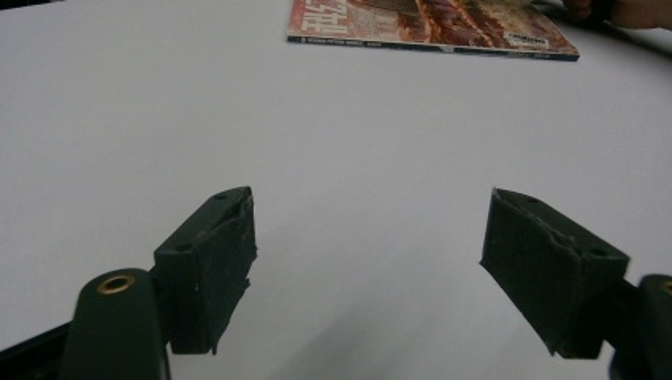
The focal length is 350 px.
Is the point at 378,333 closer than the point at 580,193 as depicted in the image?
Yes

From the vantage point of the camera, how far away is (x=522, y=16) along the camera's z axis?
35.6 centimetres

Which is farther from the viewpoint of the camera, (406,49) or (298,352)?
(406,49)

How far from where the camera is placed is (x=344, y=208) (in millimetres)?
175

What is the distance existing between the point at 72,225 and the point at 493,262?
0.578 ft

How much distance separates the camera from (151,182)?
0.178m

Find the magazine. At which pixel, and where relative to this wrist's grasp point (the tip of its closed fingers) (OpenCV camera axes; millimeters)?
[428, 27], offset (77, -160, 207)

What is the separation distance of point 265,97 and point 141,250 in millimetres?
131

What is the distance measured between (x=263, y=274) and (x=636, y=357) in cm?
12.1

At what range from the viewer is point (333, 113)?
0.755 ft

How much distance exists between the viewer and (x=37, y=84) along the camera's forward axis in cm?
23.0

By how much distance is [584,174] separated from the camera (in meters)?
0.205

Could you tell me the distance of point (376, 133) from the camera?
0.716ft

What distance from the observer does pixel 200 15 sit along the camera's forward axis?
1.058ft

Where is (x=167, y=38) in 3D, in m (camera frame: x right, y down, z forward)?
(-0.142, -0.128, 0.287)

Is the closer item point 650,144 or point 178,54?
point 650,144

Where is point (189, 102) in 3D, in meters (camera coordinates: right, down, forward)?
(-0.098, -0.059, 0.227)

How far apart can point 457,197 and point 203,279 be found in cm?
14.9
